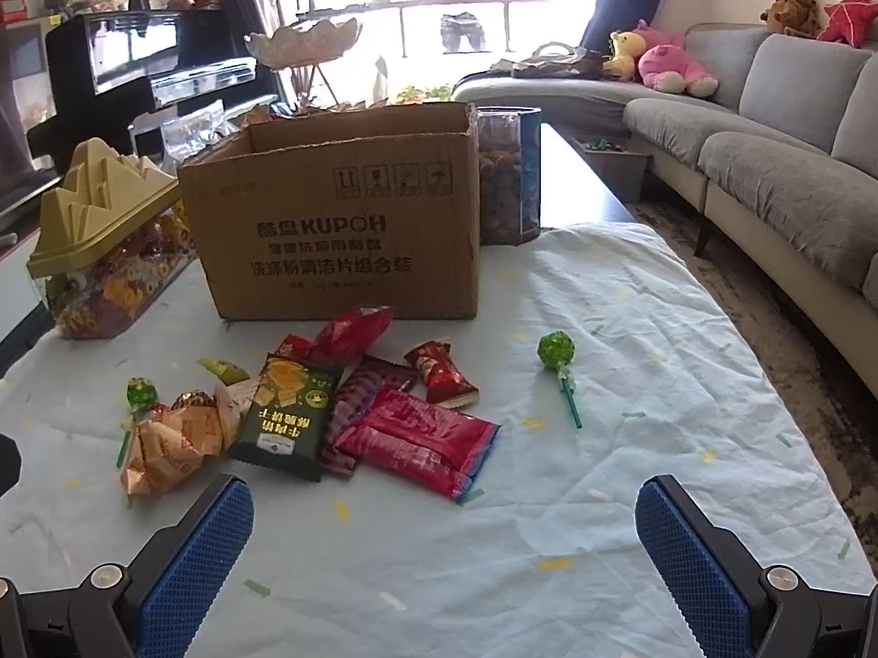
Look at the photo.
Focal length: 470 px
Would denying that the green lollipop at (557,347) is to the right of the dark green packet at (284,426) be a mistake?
Yes.
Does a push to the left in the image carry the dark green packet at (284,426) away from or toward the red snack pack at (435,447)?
Away from.
